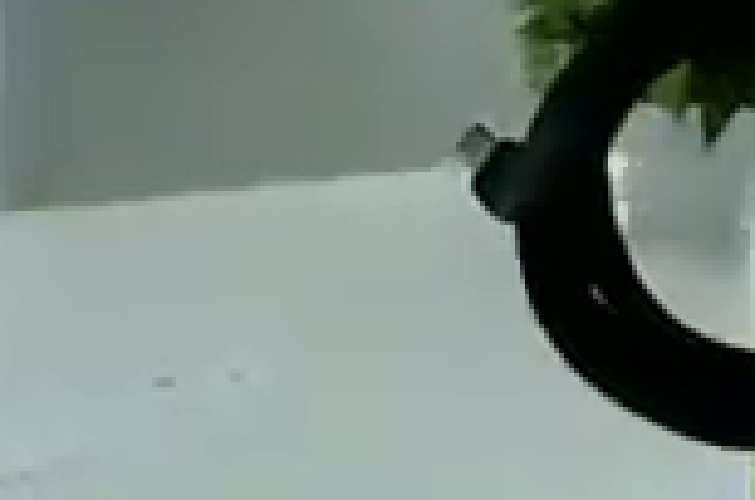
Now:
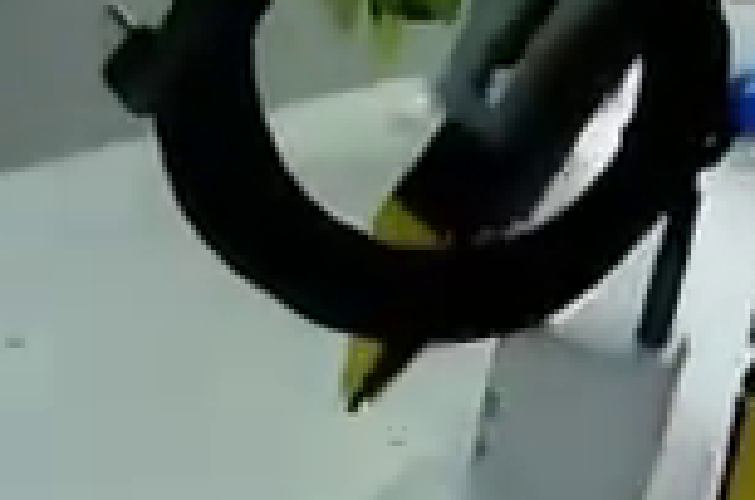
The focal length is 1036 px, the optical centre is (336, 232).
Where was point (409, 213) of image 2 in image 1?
out of view
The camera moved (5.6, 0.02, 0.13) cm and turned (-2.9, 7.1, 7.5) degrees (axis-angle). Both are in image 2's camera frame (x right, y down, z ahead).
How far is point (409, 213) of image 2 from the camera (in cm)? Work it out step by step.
In image 1: out of view, so can't triangulate
Estimated depth: about 22.8 cm
